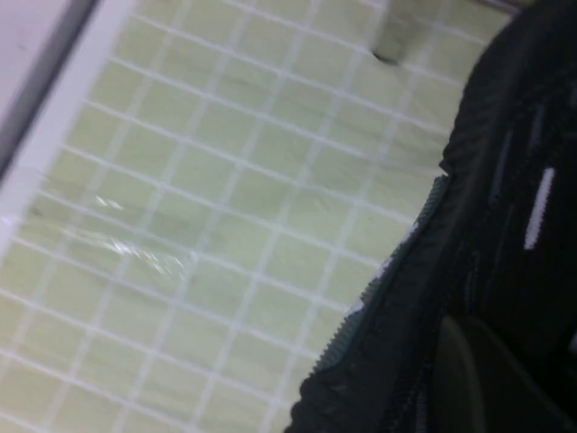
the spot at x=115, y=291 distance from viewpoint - 39.7 cm
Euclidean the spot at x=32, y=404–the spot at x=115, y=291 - 9.8 cm
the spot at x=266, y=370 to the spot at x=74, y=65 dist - 28.1 cm
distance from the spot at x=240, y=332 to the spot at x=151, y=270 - 8.0 cm
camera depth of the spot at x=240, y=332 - 39.3 cm
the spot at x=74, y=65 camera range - 43.1 cm
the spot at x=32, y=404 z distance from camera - 38.4 cm
